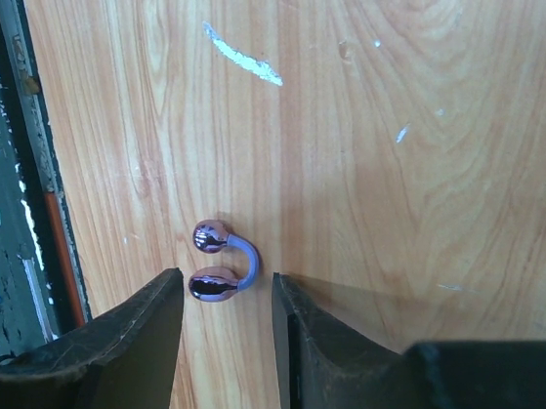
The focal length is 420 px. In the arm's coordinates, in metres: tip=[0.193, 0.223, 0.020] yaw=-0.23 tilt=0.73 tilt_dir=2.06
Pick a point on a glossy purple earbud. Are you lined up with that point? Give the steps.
Glossy purple earbud: pixel (217, 283)
Spot straight below the gripper: (234, 276)
Gap right in the image ~ -0.005 m
Gap up in the image ~ -0.002 m
Image right, in the arm's axes = (cos(yaw), sin(yaw)) = (cos(-0.23), sin(-0.23)) = (0.974, -0.228)
Image up, in the arm's axes = (-sin(yaw), cos(yaw)) = (0.228, 0.974)
Move = gap right * image right + gap up * image up = -0.005 * (0.974, -0.228) + (-0.002) * (0.228, 0.974) = (-0.005, -0.001) m
Target = tip + move = (0.193, 0.223) + (-0.005, -0.001) = (0.188, 0.222) m
Distance to move = sqrt((-0.005)**2 + (-0.001)**2) = 0.005 m
Lined up (within 0.02 m)? 0.005 < 0.02, so yes
